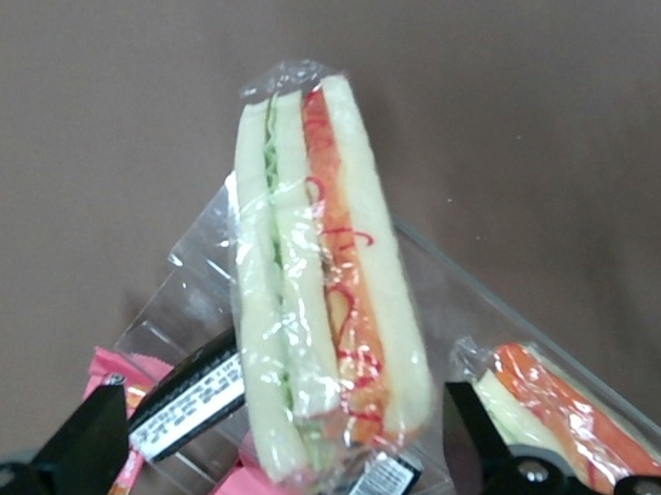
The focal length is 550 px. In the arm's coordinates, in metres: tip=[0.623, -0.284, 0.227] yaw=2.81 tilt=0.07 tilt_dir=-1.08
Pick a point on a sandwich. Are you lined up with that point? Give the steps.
Sandwich: pixel (314, 284)
Going straight down, the gripper lands at: (290, 389)
Gap right in the picture ≈ 0.006 m
Gap up in the picture ≈ 0.028 m
Picture right, in the arm's axes = (cos(yaw), sin(yaw)) = (cos(2.81), sin(2.81)) = (-0.946, 0.326)
Picture up, in the arm's axes = (-sin(yaw), cos(yaw)) = (-0.326, -0.946)
Move = gap right × picture right + gap up × picture up = 0.006 × (-0.946, 0.326) + 0.028 × (-0.326, -0.946) = (-0.015, -0.025) m
New position = tip + move = (0.623, -0.284) + (-0.015, -0.025) = (0.608, -0.309) m
Length of the move = √((-0.015)² + (-0.025)²) = 0.029 m
Lined up (within 0.02 m)? 0.029 ≥ 0.02, so no
